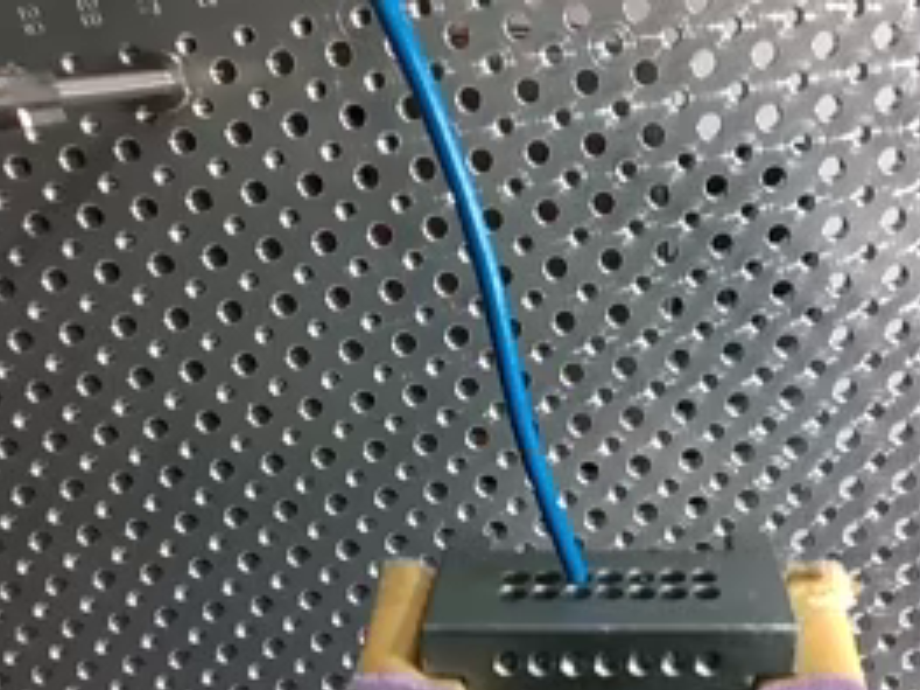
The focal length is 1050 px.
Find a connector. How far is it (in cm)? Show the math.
Pixel: (606, 607)
Edges: (418, 643), (791, 620)
Span in the image = sqrt((791 - 418)^2 + (643 - 620)^2) = 374 px
Real span: about 4.0 cm
Distance = focal length * real span / span in the image = 1050 * 4.0 / 374 = 11.2 cm
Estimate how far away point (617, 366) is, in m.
0.392
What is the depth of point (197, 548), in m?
0.420
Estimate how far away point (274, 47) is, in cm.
35.3
